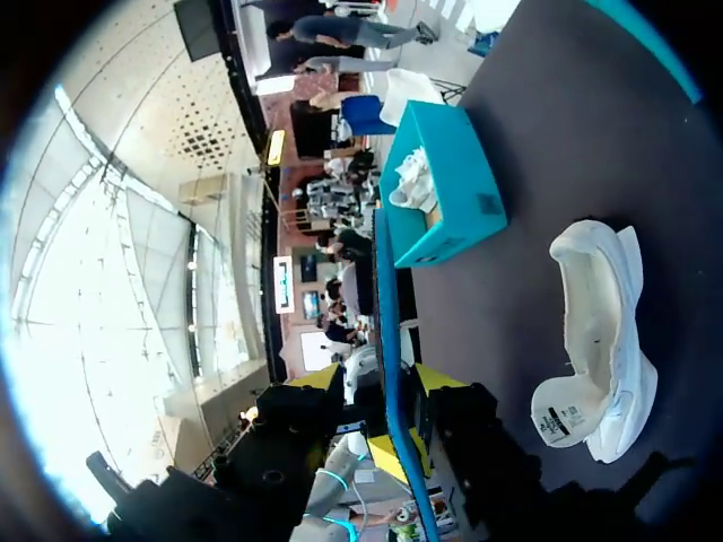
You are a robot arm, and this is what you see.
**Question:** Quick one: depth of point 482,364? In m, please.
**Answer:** 0.49

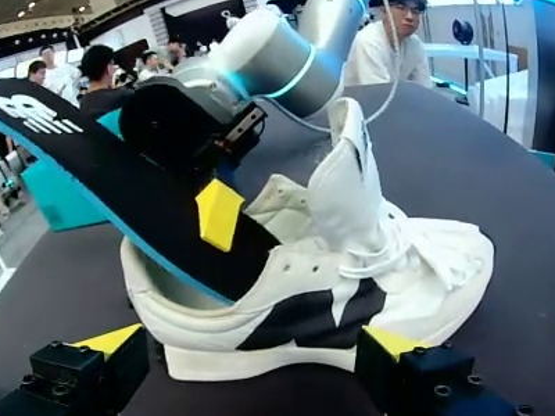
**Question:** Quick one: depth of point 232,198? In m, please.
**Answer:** 0.19

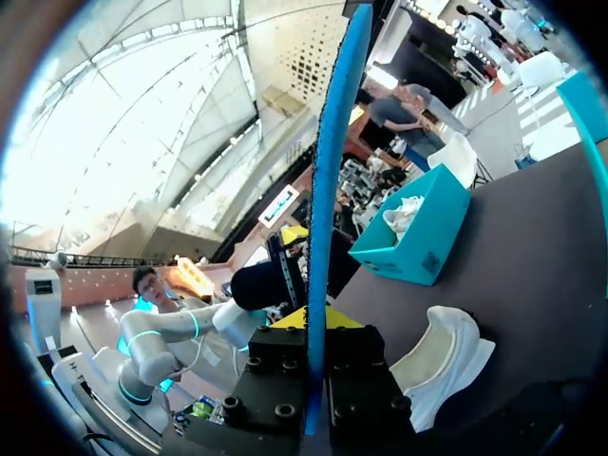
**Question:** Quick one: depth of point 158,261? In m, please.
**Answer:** 4.82

